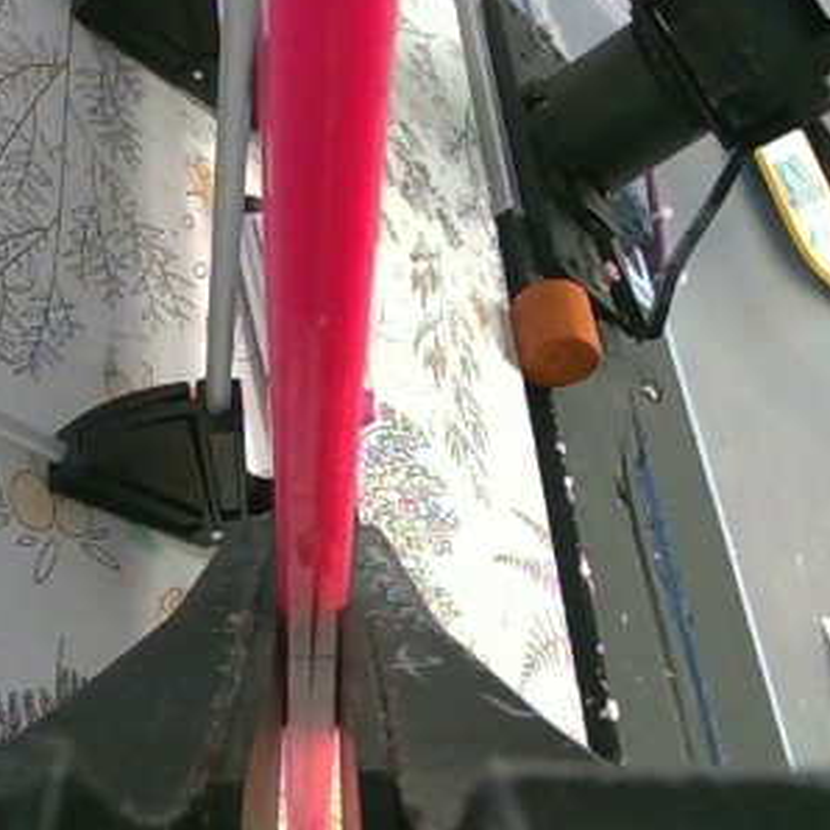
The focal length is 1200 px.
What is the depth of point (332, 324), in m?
0.08
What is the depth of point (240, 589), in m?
0.12
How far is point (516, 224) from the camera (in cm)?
50.0
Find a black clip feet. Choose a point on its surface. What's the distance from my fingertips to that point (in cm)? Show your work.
Where the fingertips would meet: at (308, 551), depth ≈ 14.9 cm
Black clip feet: at (151, 469), depth ≈ 24.6 cm
Ahead = object depth - fingertip depth = 24.6 - 14.9 = 9.7 cm
Right of the fingertips ≈ -3.4 cm
Down from the fingertips ≈ -0.5 cm
Distance = sqrt(ahead^2 + right^2 + down^2) = sqrt(9.7^2 + (-3.4)^2 + (-0.5)^2) = 10.3 cm
